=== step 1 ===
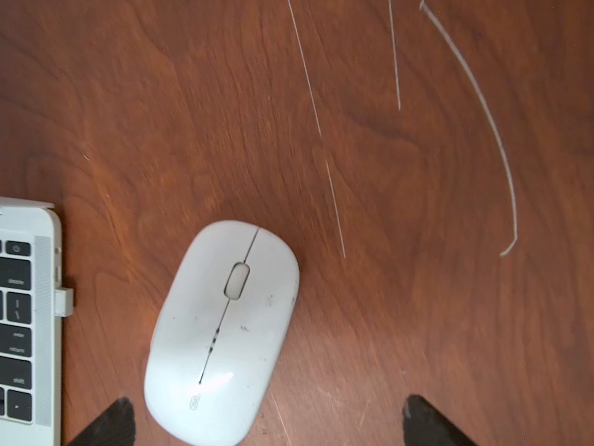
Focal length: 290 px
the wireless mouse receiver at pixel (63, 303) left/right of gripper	Left
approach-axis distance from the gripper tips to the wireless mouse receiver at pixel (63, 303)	74 millimeters
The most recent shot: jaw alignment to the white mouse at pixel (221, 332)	23 millimeters left, 2 millimeters up
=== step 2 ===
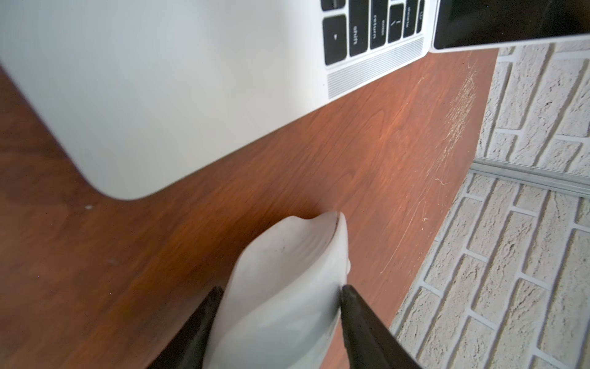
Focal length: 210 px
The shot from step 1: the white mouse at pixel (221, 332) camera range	126 millimeters
